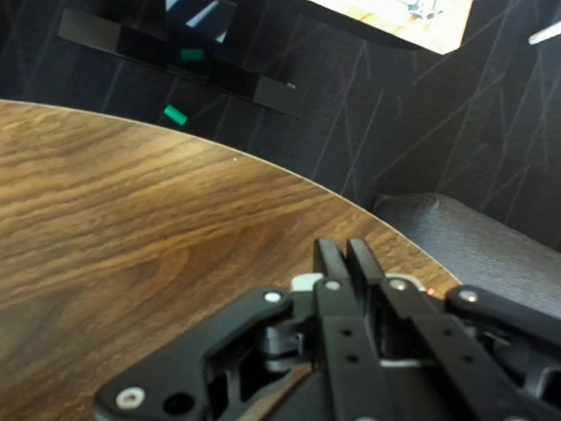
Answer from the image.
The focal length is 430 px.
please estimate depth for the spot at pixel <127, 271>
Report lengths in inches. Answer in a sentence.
The distance between the lens and the spot at pixel <127, 271> is 8.0 in.

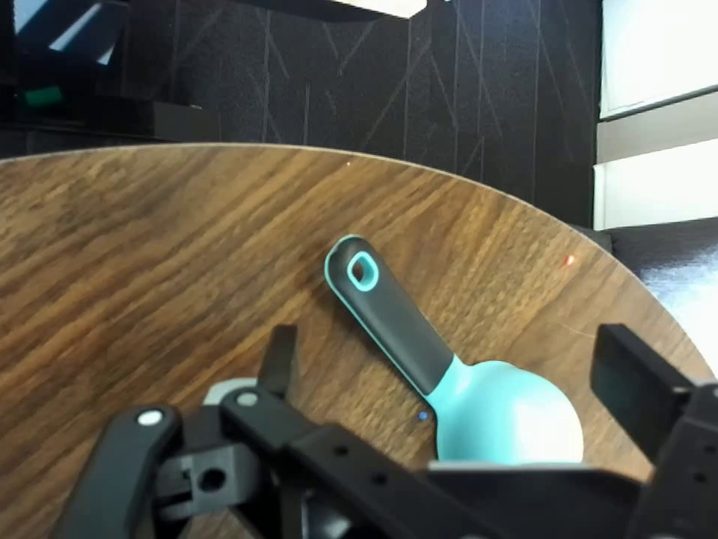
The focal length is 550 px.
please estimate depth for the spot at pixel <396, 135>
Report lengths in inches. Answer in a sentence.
The distance between the lens and the spot at pixel <396, 135> is 59.7 in.

